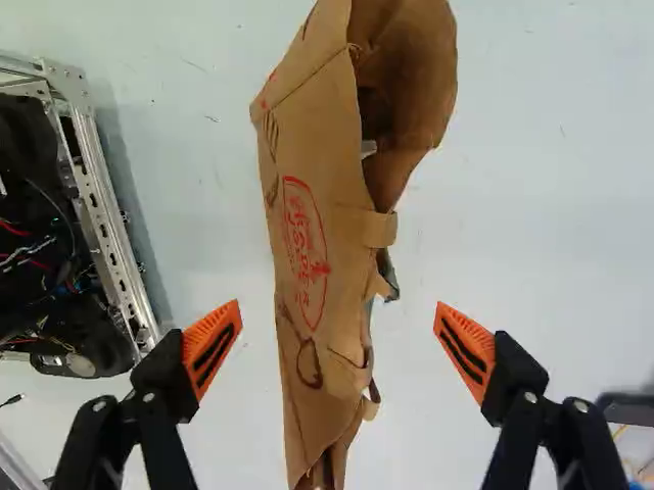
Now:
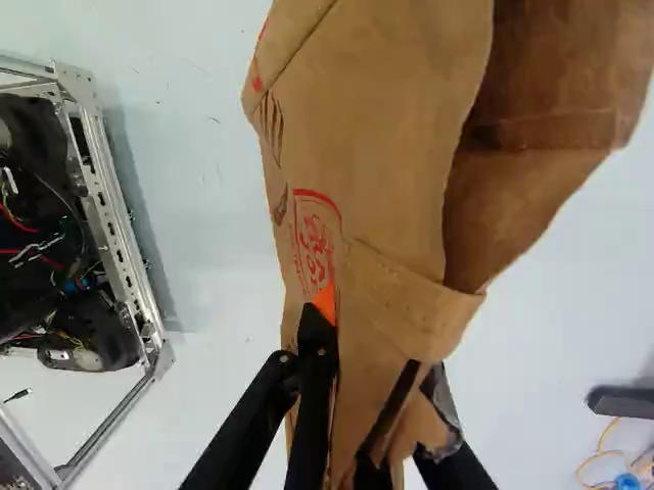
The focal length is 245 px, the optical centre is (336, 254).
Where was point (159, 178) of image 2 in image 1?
[154, 178]
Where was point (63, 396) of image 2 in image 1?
[59, 400]
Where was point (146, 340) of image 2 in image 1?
[141, 345]
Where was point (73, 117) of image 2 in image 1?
[63, 117]
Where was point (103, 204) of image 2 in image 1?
[95, 206]
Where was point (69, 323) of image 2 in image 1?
[61, 328]
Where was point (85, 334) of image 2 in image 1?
[77, 339]
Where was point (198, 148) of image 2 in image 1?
[194, 148]
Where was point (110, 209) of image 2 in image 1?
[103, 211]
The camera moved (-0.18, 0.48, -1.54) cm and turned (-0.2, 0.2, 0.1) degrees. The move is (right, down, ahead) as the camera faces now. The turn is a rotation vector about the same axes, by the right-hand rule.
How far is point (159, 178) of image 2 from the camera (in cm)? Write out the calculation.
Same point in image 1: (154, 178)
Lens distortion: small
Corrected for the turn = (154, 178) rotated by (0.2, -0.2, -0.1) degrees = (152, 177)
Disparity in x = 152 - 159 = -7 px, too small to triangulate
Estimated depth ≈ 45.4 cm
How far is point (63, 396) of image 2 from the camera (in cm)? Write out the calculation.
Same point in image 1: (59, 400)
Lens distortion: too large to triangulate
Estimated depth ≈ 65.4 cm
